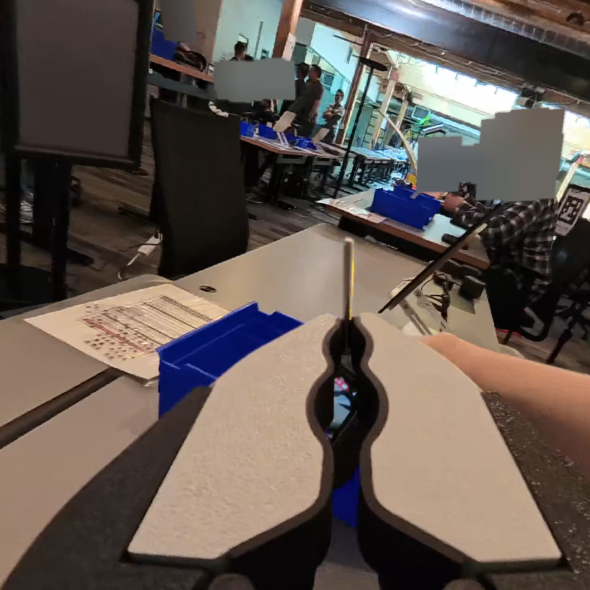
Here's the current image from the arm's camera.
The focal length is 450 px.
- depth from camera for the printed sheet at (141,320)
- Estimated at 72.0 centimeters.
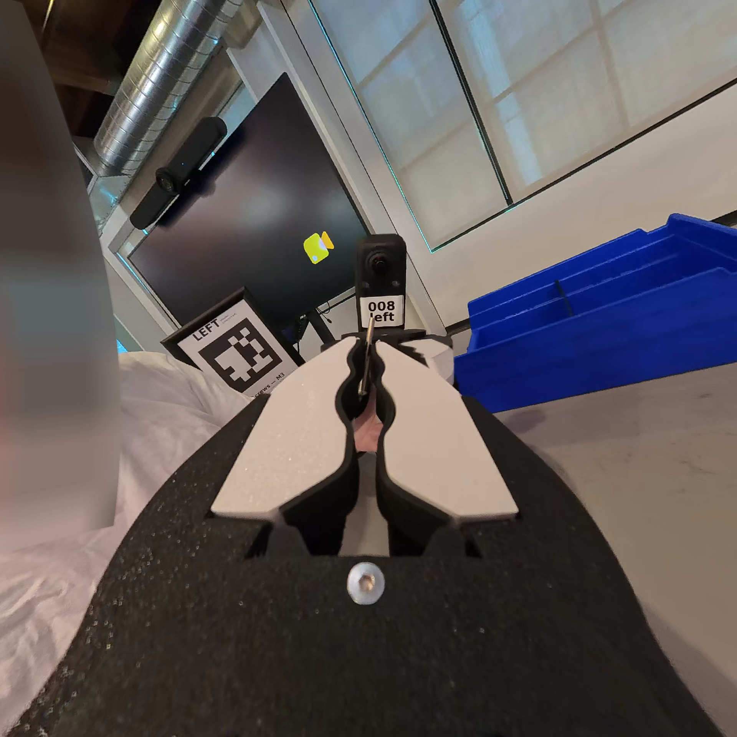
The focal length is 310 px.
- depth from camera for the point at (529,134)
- Estimated at 221.7 centimeters.
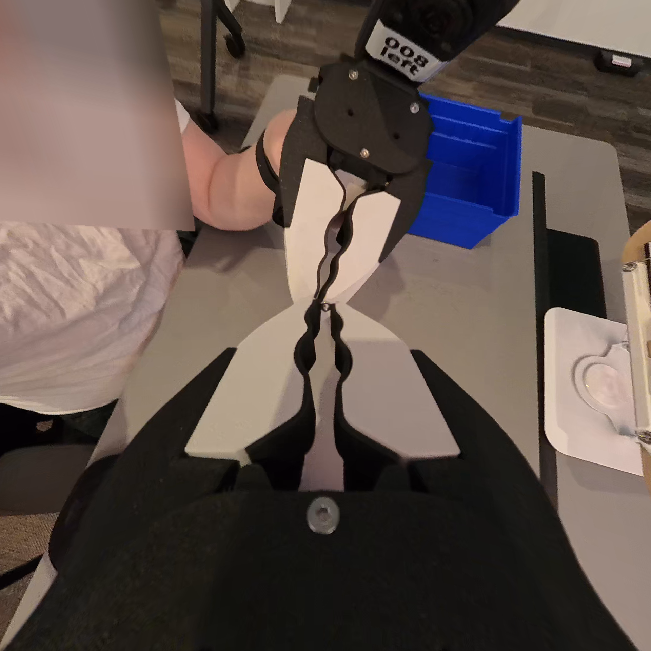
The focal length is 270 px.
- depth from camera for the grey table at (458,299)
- Estimated at 44.8 centimeters.
